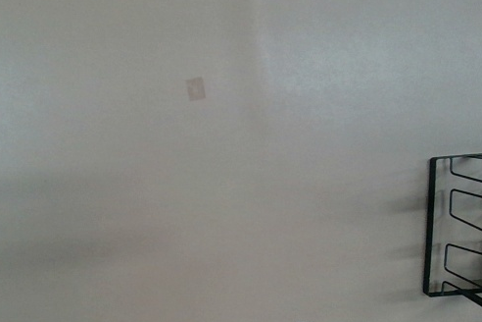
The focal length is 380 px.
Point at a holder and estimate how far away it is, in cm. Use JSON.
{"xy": [472, 228], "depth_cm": 60.0}
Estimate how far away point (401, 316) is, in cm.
62.1
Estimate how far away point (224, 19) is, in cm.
51.9
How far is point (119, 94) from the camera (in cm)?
52.9
